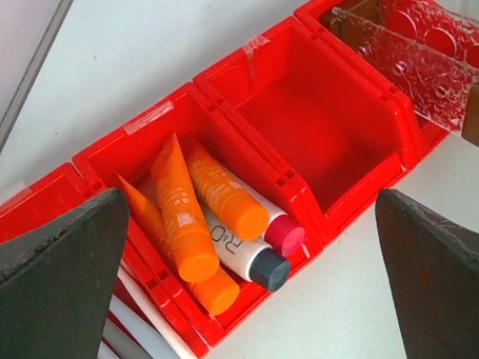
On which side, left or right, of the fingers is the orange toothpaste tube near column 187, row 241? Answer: left
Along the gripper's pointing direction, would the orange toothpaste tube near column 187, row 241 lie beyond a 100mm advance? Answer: no
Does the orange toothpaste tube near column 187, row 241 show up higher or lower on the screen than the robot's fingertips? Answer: lower
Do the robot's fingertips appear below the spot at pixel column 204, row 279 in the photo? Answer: no
